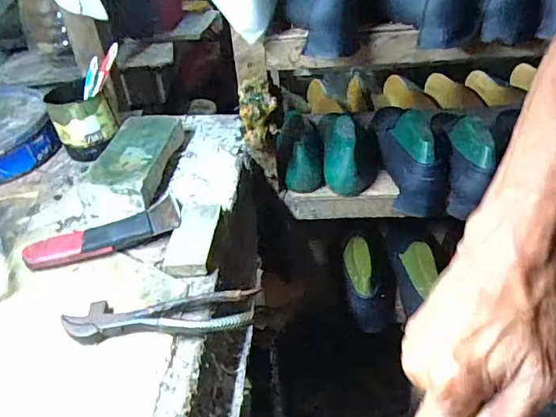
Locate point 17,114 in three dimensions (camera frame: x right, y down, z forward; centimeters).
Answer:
(-40.1, -14.4, 75.1)

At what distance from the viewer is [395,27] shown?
0.617 metres

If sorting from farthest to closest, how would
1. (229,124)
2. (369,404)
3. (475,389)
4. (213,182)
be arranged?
(369,404), (229,124), (213,182), (475,389)

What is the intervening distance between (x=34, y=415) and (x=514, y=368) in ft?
1.232

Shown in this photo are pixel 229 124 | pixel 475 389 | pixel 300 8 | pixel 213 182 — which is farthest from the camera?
pixel 229 124

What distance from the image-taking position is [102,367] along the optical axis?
17.54 inches

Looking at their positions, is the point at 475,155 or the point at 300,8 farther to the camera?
the point at 475,155

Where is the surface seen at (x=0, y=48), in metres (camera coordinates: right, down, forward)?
(-0.616, -0.356, 1.078)

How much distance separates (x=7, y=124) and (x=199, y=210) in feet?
1.213

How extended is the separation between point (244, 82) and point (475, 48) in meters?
0.297

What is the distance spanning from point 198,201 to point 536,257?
0.424m

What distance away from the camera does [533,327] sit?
27.2cm

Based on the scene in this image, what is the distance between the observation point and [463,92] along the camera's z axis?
117.7 cm

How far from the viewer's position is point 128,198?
1.990 feet

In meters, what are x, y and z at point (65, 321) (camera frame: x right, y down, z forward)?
(-0.206, 0.109, 0.474)

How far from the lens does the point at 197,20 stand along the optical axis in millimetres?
1216

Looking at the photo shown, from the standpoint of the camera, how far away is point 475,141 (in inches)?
26.91

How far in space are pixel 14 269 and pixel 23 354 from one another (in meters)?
0.126

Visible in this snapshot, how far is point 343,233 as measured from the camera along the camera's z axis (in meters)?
1.045

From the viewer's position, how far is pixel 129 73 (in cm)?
99.1

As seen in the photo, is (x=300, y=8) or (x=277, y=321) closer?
(x=300, y=8)

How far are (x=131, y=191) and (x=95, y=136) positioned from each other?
15.2 cm

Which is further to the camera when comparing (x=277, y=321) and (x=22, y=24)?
(x=22, y=24)
